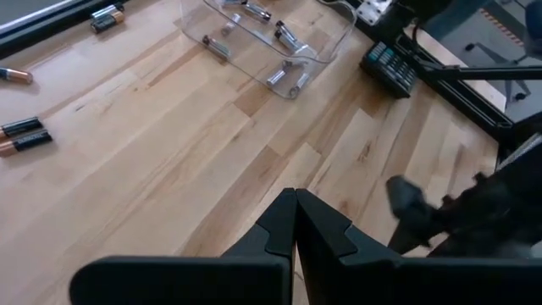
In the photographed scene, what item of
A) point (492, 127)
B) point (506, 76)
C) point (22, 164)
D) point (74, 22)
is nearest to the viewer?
point (22, 164)

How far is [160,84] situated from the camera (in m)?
0.397

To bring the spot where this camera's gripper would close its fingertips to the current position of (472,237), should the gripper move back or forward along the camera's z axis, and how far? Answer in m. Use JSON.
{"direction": "forward", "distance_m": 0.153}

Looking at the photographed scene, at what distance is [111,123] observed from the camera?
35.2 centimetres

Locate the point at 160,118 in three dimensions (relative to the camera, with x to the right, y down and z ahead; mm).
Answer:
(-155, -51, 377)

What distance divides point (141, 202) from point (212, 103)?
17.3cm

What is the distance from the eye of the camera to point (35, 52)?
1.162ft

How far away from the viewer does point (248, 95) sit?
442 millimetres

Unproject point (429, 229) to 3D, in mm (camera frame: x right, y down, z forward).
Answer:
(158, 75, 274)

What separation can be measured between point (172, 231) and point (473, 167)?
586 millimetres

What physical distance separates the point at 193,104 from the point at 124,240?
20.2cm

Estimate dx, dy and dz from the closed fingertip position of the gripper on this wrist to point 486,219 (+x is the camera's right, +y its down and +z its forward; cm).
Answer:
(19.1, 4.2, 14.5)

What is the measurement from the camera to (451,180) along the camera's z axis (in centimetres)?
52.0

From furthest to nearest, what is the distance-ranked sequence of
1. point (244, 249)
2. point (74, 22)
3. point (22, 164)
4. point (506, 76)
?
point (506, 76) > point (74, 22) > point (22, 164) > point (244, 249)

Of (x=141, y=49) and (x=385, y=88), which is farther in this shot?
(x=385, y=88)

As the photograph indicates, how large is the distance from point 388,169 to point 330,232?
1.471 feet

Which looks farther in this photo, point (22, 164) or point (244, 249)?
point (22, 164)

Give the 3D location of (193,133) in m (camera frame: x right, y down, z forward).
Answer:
(-0.111, -0.030, 0.384)

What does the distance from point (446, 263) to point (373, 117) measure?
0.519 meters

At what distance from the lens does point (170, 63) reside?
0.417 m

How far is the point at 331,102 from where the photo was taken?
0.498 m

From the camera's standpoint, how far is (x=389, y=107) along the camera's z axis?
0.545 meters

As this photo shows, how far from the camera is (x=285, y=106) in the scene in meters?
0.459

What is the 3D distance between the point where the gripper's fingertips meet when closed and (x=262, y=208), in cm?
27.1

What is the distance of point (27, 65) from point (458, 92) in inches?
31.13

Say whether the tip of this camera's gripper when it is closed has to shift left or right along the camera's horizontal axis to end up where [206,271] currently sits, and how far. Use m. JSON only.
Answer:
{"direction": "left", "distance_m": 0.019}
